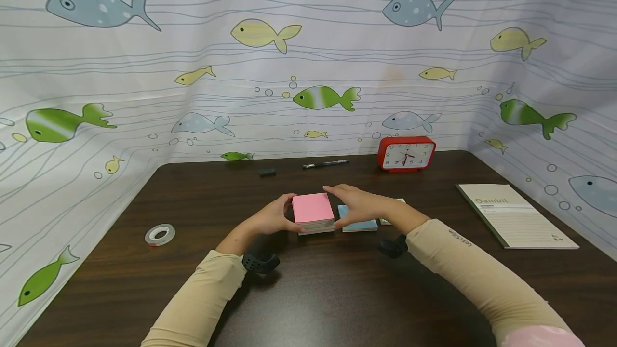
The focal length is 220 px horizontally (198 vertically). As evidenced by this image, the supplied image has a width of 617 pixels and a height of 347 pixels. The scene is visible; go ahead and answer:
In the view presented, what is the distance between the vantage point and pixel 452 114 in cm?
66.0

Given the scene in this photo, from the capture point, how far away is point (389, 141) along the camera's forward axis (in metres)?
0.608

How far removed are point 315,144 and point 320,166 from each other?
0.080m

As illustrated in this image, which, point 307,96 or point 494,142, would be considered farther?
point 494,142

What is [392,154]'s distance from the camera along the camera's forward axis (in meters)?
0.636

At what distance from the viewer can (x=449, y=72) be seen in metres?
0.565

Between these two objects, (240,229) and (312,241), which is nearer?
(240,229)

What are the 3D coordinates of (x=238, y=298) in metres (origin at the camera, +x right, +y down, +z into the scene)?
(-0.123, 0.228, 0.368)

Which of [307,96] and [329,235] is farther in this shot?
[307,96]

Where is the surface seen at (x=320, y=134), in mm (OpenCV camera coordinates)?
(23, -130, 664)

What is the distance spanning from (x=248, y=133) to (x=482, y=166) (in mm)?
738

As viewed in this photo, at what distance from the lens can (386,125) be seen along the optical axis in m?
0.671

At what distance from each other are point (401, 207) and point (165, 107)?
564 millimetres

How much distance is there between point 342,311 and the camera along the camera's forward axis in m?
0.357

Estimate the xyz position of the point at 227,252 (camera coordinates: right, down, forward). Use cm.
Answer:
(-13.3, 13.7, 34.9)

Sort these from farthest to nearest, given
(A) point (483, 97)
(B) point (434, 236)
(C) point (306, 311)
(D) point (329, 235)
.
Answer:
(A) point (483, 97) > (D) point (329, 235) > (C) point (306, 311) > (B) point (434, 236)

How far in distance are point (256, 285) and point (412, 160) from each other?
53.9cm

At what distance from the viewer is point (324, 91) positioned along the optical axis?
0.567 metres

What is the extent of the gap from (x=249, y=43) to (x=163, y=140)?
0.360m

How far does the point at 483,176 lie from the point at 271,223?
2.147 ft

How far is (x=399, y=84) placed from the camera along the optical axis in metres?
0.578

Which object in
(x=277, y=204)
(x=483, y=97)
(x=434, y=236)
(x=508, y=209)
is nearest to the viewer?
(x=434, y=236)

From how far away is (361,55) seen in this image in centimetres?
50.8
